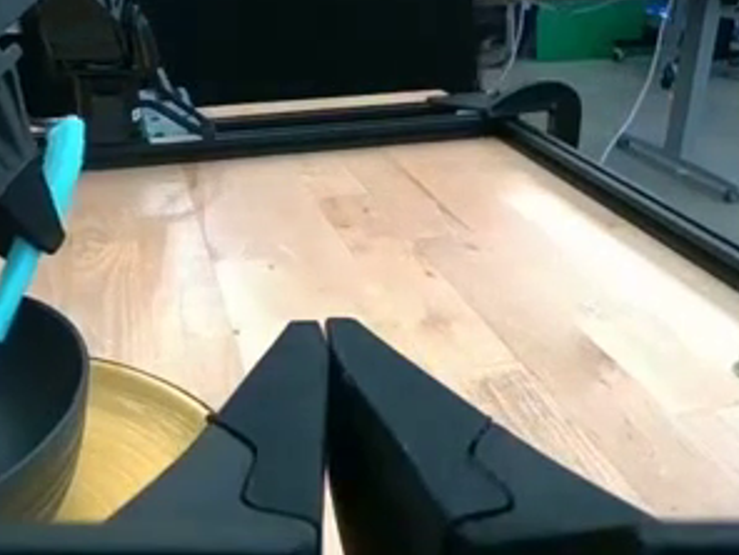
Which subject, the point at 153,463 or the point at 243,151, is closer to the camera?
the point at 153,463

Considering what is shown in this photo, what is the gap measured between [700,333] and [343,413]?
1.421ft

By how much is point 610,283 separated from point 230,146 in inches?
13.81

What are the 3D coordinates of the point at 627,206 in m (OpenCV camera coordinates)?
(0.185, -0.054, 0.624)

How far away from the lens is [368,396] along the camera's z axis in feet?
0.270

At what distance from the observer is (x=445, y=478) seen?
0.066 metres

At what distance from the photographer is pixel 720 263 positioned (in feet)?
1.779

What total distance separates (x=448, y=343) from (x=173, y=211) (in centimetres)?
25.8

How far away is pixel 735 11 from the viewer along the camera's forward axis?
3672mm

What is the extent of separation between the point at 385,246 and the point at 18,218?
0.304 m

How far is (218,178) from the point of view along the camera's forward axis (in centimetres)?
67.0

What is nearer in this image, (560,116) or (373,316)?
(373,316)

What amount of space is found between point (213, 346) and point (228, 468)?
0.384 meters

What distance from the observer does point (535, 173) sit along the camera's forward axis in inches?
27.66

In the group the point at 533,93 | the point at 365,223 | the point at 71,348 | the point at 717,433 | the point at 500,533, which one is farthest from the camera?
the point at 533,93

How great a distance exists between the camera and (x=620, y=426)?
1.312ft

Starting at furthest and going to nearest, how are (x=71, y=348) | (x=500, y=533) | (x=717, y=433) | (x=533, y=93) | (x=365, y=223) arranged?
1. (x=533, y=93)
2. (x=365, y=223)
3. (x=717, y=433)
4. (x=71, y=348)
5. (x=500, y=533)

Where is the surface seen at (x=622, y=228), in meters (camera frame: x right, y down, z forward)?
(0.176, -0.036, 0.606)

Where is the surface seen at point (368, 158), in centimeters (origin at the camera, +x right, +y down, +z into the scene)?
(-0.4, -10.7, 72.6)

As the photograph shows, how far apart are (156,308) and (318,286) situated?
0.335 ft

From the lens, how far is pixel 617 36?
13.300ft

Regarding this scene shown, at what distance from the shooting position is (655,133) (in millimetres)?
3419

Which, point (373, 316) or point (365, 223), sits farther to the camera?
point (365, 223)
